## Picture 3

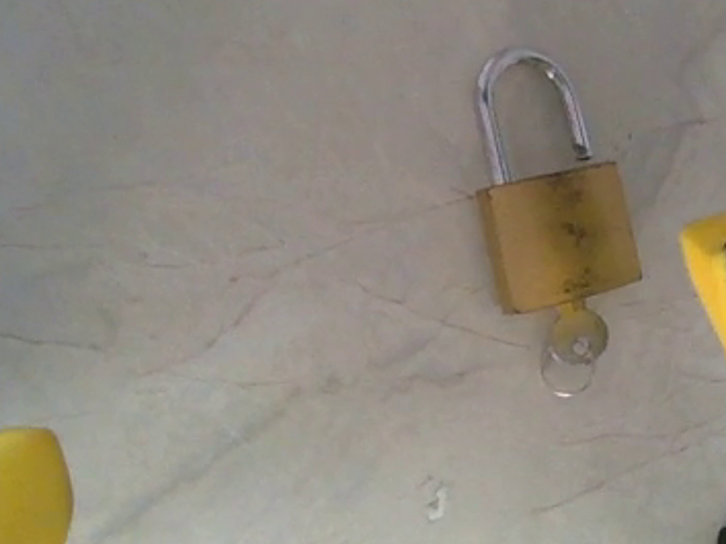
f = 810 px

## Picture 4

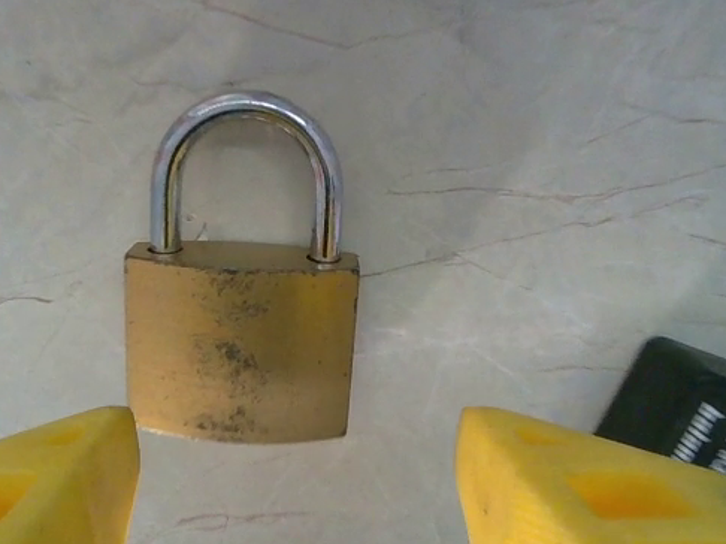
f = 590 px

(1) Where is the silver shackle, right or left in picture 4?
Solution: Left
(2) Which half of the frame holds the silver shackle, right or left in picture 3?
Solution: Right
